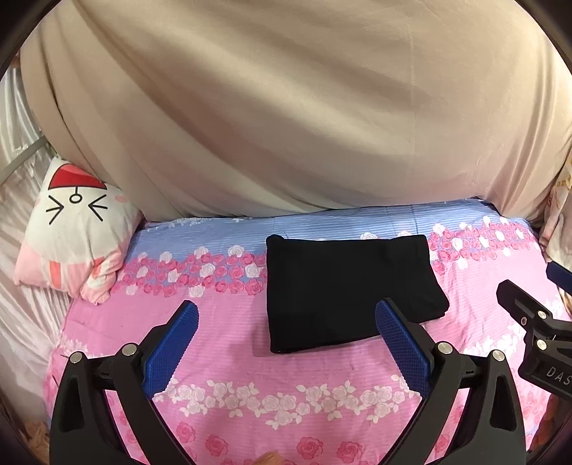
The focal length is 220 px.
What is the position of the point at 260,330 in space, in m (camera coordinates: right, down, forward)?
(-0.045, 0.146, 0.339)

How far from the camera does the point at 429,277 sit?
337 mm

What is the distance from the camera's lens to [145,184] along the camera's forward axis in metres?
0.45

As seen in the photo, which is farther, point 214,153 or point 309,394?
point 214,153

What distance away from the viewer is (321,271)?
0.39m

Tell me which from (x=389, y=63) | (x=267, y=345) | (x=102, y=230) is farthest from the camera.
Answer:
(x=102, y=230)

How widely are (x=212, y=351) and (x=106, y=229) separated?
15.73 inches

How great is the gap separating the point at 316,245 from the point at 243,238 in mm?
175

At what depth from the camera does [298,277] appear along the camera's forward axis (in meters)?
0.39

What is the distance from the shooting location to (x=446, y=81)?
196 mm

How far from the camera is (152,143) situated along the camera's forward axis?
1.129 ft

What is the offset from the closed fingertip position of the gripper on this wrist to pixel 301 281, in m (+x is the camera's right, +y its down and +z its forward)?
(0.023, 0.036, 0.249)

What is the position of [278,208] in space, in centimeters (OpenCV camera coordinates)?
(-2.2, -7.3, 50.7)

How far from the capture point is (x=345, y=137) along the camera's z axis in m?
0.31

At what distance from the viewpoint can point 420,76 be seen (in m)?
0.20

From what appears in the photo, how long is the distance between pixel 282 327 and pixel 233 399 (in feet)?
0.46

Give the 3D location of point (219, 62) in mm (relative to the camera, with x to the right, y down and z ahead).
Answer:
(-92, -238, 215)

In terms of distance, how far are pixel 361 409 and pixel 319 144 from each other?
0.40 meters

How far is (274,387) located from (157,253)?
430mm

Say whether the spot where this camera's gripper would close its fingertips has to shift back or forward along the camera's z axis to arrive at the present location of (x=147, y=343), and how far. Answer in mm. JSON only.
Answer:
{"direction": "back", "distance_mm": 56}

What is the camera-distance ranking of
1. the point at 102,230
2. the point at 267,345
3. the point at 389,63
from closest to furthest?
the point at 389,63, the point at 267,345, the point at 102,230

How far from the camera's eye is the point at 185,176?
42.6 centimetres

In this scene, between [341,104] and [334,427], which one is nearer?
[334,427]

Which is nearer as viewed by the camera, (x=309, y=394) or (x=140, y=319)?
(x=309, y=394)

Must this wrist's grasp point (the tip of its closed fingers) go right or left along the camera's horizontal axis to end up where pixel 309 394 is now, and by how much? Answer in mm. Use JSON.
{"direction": "right", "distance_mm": 30}

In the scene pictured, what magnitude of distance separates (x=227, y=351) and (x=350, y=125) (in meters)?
0.40

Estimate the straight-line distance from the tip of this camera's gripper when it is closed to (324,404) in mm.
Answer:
226
